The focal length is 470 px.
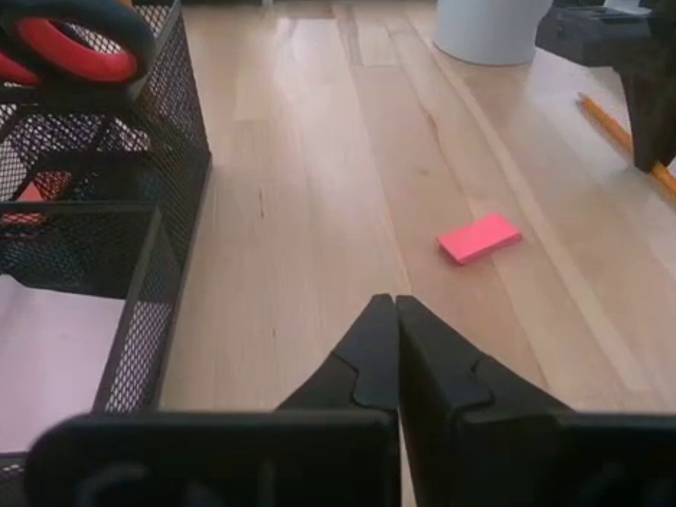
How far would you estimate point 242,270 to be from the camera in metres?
0.242

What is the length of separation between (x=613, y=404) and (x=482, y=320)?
63mm

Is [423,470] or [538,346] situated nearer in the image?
[423,470]

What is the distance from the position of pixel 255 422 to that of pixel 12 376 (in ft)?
0.625

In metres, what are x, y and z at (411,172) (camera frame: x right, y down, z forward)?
(0.048, -0.053, 0.304)

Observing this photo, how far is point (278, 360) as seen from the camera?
0.674 ft

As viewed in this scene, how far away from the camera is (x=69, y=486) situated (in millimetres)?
37

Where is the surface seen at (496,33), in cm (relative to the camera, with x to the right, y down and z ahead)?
(13.4, -18.6, 39.4)

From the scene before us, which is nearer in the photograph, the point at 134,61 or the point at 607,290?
the point at 134,61

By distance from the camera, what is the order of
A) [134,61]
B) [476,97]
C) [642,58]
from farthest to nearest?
[476,97] > [642,58] > [134,61]

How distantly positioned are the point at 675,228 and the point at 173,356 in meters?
0.285

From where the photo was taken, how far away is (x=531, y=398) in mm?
65

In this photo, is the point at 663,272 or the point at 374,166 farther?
the point at 374,166

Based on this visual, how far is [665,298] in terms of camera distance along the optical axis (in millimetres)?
235

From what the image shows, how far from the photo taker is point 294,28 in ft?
1.498

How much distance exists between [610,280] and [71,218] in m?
0.260

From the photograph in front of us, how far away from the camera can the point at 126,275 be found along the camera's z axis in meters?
0.219

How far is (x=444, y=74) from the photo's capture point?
1.317ft

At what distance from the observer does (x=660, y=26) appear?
261 mm

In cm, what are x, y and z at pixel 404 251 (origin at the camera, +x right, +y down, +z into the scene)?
(3.6, -0.1, 25.4)

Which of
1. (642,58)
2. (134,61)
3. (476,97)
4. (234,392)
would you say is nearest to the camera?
(134,61)

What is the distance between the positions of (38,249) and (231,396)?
10.9cm

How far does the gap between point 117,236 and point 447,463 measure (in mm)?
180
